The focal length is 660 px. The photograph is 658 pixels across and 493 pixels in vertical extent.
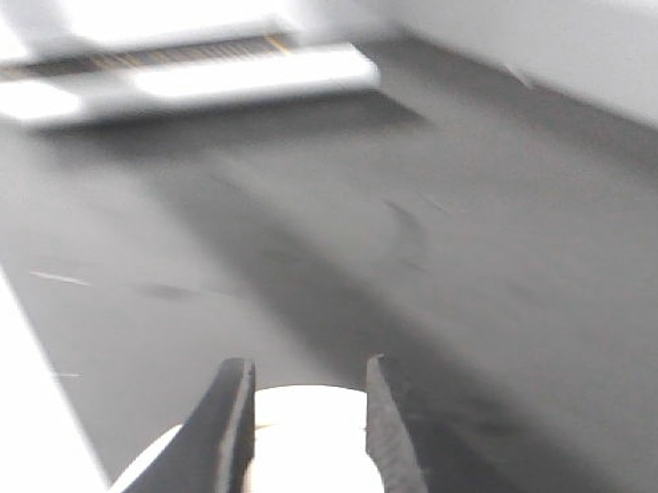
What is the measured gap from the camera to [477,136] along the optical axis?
2.380 ft

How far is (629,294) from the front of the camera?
19.05 inches

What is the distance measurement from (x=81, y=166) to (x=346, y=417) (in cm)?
48.6

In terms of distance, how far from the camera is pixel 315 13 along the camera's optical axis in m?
0.972

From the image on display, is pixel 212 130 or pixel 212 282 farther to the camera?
pixel 212 130

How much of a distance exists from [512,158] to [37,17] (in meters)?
0.559

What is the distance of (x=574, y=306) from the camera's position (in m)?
0.465

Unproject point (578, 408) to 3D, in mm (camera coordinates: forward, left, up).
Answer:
(380, -141, -92)

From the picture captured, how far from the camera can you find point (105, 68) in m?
0.784

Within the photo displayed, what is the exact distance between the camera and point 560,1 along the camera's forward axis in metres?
0.843

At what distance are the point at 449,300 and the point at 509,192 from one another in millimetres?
198

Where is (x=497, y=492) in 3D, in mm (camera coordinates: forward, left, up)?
(77, -19, -29)

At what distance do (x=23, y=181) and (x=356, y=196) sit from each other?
0.284 m

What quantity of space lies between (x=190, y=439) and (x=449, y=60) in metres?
0.946

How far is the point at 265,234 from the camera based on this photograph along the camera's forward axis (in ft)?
1.677

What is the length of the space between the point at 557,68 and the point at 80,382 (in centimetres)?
73.9

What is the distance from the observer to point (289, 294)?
44.7cm

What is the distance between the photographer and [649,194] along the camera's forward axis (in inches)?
24.92

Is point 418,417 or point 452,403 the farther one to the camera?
point 452,403

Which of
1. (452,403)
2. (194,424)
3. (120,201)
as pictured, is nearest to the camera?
(194,424)

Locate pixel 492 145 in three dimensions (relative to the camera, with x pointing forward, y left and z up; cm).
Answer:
(70.7, -17.4, 10.8)

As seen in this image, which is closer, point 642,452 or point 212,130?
point 642,452

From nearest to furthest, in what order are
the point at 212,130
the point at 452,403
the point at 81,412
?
the point at 81,412
the point at 452,403
the point at 212,130
